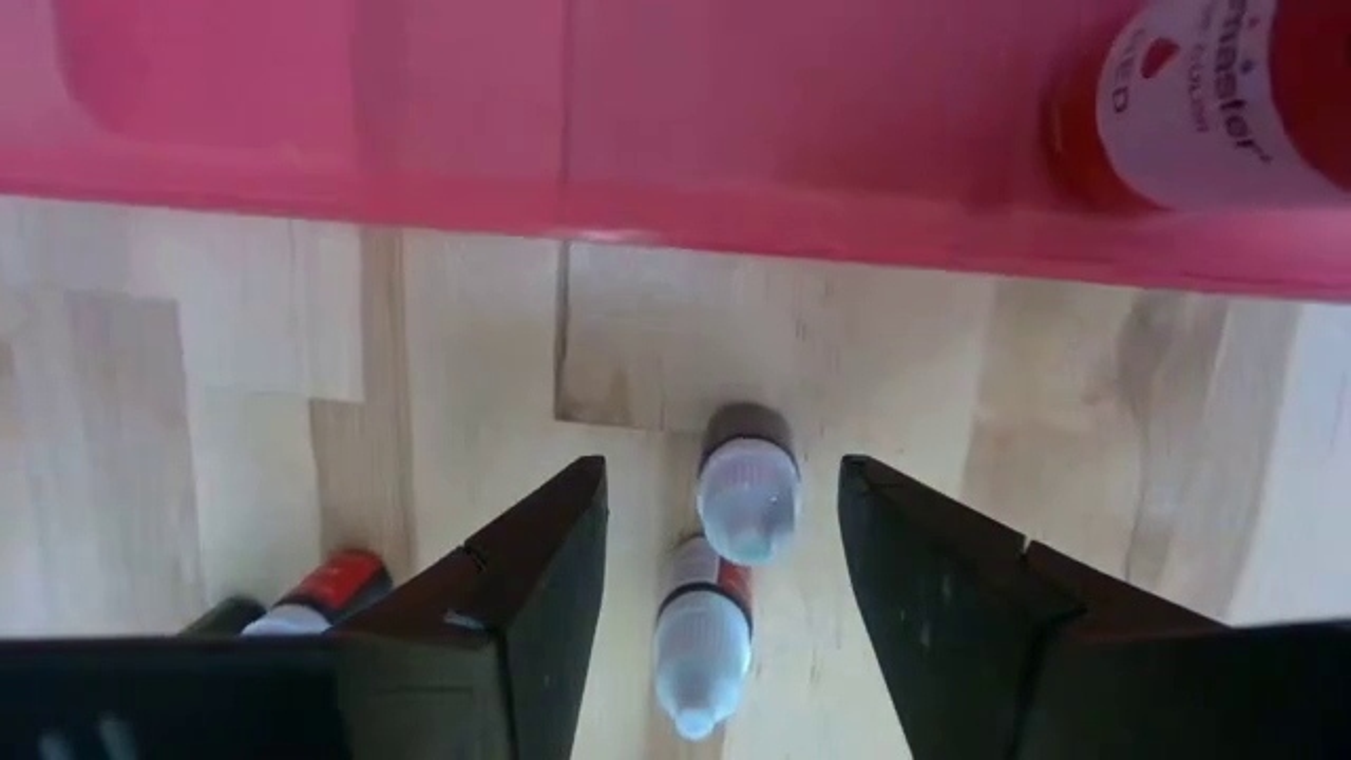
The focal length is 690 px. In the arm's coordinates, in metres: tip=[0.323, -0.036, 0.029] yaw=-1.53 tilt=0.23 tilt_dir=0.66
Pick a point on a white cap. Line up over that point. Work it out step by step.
White cap: at (748, 497)
Where the gripper would land: (739, 495)
Gap right in the picture ≈ 0.002 m
Gap up in the picture ≈ 0.000 m
Picture right, in the arm's axes = (cos(yaw), sin(yaw)) = (cos(-1.53), sin(-1.53)) = (0.041, -0.999)
Picture up, in the arm's axes = (-sin(yaw), cos(yaw)) = (0.999, 0.041)
Move = gap right × picture right + gap up × picture up = 0.002 × (0.041, -0.999) + 0.000 × (0.999, 0.041) = (0.000, -0.002) m
New position = tip + move = (0.323, -0.036) + (0.000, -0.002) = (0.323, -0.038) m
Length of the move = √(0.000² + (-0.002)²) = 0.002 m
Lined up before the move (within 0.02 m)? 0.002 < 0.02, so yes
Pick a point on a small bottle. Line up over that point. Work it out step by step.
Small bottle: at (706, 609)
Where the gripper would land: (739, 495)
Gap right in the picture ≈ -0.005 m
Gap up in the picture ≈ -0.025 m
Picture right, in the arm's axes = (cos(yaw), sin(yaw)) = (cos(-1.53), sin(-1.53)) = (0.041, -0.999)
Picture up, in the arm's axes = (-sin(yaw), cos(yaw)) = (0.999, 0.041)
Move = gap right × picture right + gap up × picture up = -0.005 × (0.041, -0.999) + (-0.025) × (0.999, 0.041) = (-0.025, 0.004) m
New position = tip + move = (0.323, -0.036) + (-0.025, 0.004) = (0.298, -0.032) m
Length of the move = √((-0.025)² + 0.004²) = 0.025 m
Lined up before the move (within 0.02 m)? 0.025 ≥ 0.02, so no
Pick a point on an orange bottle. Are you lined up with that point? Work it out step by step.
Orange bottle: at (1197, 119)
Where the gripper would land: (739, 495)
Gap right in the picture ≈ 0.055 m
Gap up in the picture ≈ 0.055 m
Picture right, in the arm's axes = (cos(yaw), sin(yaw)) = (cos(-1.53), sin(-1.53)) = (0.041, -0.999)
Picture up, in the arm's axes = (-sin(yaw), cos(yaw)) = (0.999, 0.041)
Move = gap right × picture right + gap up × picture up = 0.055 × (0.041, -0.999) + 0.055 × (0.999, 0.041) = (0.057, -0.053) m
New position = tip + move = (0.323, -0.036) + (0.057, -0.053) = (0.380, -0.089) m
Length of the move = √(0.057² + (-0.053)²) = 0.078 m
Lined up (within 0.02 m)? 0.078 ≥ 0.02, so no
